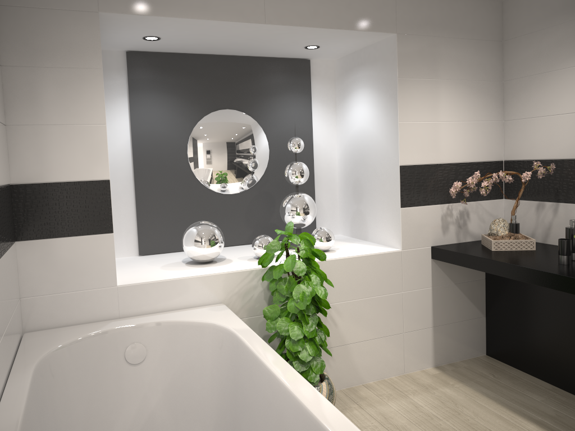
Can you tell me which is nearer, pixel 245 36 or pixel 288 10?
pixel 288 10

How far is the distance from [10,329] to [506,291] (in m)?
2.97

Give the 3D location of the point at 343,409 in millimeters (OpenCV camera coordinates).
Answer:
(330, 1233, 2908)

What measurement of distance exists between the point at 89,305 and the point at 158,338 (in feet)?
1.29

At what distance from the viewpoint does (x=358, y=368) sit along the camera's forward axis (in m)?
3.20

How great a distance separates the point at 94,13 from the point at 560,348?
3260 mm

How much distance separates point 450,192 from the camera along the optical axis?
330cm

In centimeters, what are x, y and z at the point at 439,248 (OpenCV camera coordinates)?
(101, 33, 330)

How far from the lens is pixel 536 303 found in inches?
125

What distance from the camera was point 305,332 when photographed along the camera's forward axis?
2607mm

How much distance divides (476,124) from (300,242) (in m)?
1.59

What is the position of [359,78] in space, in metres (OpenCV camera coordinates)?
(0.53, -0.88, 3.62)

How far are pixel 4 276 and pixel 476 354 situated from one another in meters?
3.06

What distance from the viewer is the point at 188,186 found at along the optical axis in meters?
3.54

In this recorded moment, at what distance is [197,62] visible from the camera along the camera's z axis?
11.5 ft

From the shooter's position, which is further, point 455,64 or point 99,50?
point 455,64

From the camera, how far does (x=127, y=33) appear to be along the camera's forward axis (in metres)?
2.93

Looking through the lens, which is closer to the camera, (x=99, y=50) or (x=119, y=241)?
(x=99, y=50)

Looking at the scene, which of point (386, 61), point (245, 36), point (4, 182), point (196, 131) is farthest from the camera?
point (196, 131)

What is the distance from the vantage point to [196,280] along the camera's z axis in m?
2.76

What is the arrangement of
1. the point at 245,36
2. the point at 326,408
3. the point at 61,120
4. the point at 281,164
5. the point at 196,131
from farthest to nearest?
the point at 281,164, the point at 196,131, the point at 245,36, the point at 61,120, the point at 326,408

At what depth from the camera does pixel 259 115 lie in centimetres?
371

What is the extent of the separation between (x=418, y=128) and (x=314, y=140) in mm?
919
